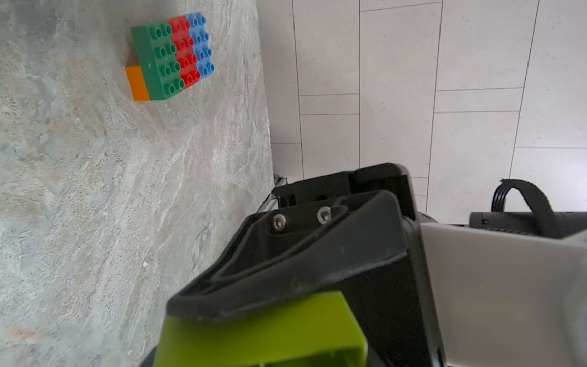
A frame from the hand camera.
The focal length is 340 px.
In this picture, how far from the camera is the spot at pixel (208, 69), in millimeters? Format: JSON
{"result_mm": 369}

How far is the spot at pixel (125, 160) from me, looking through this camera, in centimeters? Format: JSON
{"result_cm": 30.9}

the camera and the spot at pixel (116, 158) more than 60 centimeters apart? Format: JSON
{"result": false}

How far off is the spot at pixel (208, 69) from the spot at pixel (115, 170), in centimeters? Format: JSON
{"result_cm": 14.5}

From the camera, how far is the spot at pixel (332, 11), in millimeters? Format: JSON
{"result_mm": 599}

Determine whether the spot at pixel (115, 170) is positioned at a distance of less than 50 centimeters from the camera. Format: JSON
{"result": true}

